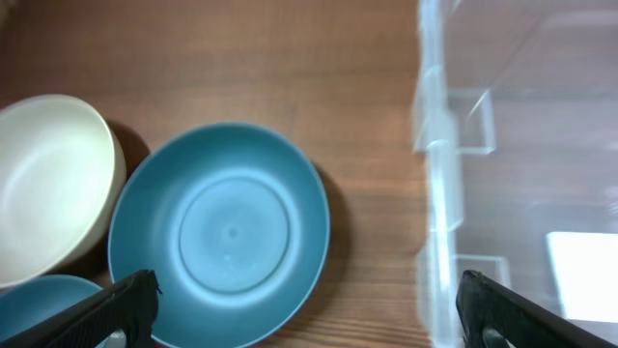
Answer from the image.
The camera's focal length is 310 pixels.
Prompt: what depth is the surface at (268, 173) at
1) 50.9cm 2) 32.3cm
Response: 2

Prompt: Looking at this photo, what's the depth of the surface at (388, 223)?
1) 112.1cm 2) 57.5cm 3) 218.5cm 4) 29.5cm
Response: 4

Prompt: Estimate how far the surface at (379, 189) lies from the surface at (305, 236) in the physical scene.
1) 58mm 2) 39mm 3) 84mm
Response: 3

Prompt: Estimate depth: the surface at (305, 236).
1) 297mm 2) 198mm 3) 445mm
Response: 1

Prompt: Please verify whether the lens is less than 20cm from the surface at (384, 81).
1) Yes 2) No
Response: 2

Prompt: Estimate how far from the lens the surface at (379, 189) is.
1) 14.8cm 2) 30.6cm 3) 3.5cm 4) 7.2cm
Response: 2

